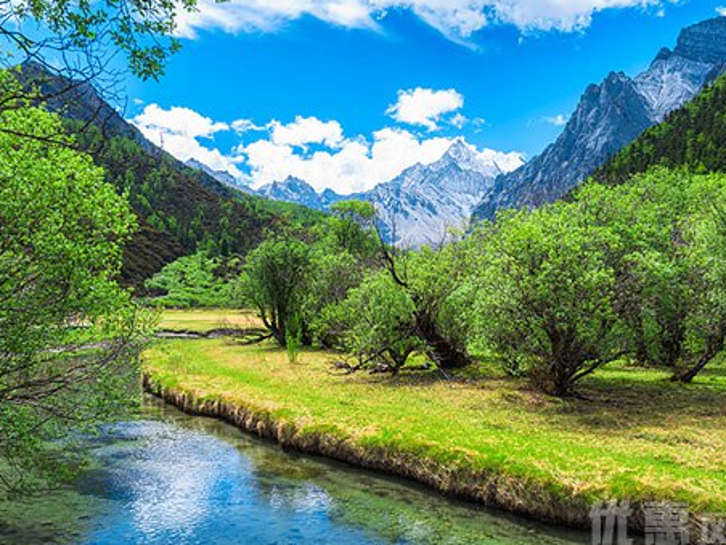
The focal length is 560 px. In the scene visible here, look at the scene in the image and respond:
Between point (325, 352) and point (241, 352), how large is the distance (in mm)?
8975

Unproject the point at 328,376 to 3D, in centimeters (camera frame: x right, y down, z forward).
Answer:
(-261, 791, 4266)

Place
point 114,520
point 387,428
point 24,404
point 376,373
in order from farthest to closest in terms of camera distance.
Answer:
point 376,373, point 387,428, point 114,520, point 24,404

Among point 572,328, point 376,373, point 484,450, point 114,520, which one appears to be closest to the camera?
point 114,520

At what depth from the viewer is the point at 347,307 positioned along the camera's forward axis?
47.9 meters

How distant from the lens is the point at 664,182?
238ft

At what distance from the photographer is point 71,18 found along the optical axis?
28.2 feet

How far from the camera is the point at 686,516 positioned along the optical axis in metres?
16.2

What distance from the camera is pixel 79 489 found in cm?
2095

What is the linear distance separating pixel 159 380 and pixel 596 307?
31121 millimetres

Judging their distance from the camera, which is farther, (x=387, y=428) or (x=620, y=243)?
(x=620, y=243)

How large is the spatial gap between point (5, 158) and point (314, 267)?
5453cm

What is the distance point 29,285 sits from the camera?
14.8 m

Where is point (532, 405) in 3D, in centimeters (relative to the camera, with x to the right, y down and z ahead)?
(918, 724, 3066)

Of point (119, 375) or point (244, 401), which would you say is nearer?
point (119, 375)

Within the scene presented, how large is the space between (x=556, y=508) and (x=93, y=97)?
17.3 m

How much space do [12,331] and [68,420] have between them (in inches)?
149

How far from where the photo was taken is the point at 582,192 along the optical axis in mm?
38121

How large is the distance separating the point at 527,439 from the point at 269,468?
10.9 metres

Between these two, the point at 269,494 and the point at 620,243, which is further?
the point at 620,243

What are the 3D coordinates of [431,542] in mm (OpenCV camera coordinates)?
(2027, 8017, 16746)

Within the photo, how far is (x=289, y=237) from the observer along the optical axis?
73.1 meters

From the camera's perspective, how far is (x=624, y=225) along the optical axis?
111ft
